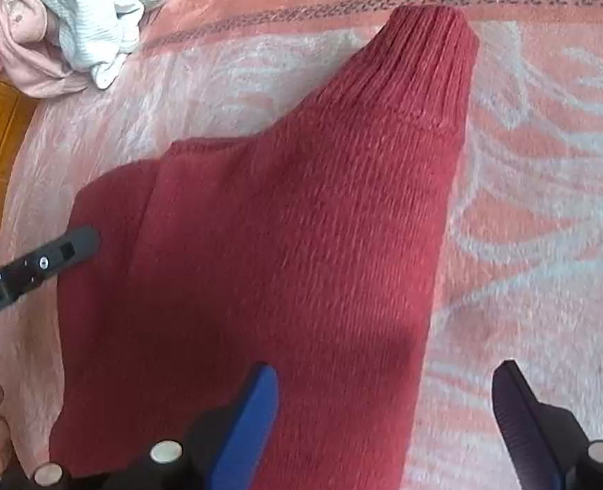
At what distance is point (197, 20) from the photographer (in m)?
0.36

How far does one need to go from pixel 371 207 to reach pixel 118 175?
6.70 inches

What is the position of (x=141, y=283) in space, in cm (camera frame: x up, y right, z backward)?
(-1.7, -7.6, -19.2)

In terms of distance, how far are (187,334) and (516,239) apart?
5.29 inches

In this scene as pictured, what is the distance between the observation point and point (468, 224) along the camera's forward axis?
0.16 metres

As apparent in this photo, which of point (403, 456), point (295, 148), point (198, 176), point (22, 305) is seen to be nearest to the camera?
point (403, 456)

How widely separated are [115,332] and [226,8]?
0.908 ft

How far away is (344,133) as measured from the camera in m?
0.15

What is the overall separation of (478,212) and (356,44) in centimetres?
12.6

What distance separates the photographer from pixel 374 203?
0.14 meters

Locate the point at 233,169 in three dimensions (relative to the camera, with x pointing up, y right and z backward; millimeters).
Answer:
(33, -30, -187)

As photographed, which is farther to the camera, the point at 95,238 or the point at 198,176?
the point at 95,238

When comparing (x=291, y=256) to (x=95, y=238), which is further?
(x=95, y=238)

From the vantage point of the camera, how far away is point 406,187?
14.0 centimetres

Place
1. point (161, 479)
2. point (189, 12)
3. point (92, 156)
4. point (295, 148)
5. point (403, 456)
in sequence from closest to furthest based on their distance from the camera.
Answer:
point (161, 479)
point (403, 456)
point (295, 148)
point (189, 12)
point (92, 156)

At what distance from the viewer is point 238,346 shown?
14.9 cm

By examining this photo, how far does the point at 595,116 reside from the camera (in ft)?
0.45

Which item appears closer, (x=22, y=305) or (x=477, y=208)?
(x=477, y=208)

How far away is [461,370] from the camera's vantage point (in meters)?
0.15

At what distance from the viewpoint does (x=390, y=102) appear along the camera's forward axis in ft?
0.47

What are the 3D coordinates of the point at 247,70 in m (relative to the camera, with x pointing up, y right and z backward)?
(0.119, -0.041, -0.278)

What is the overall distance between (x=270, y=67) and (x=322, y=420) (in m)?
0.22
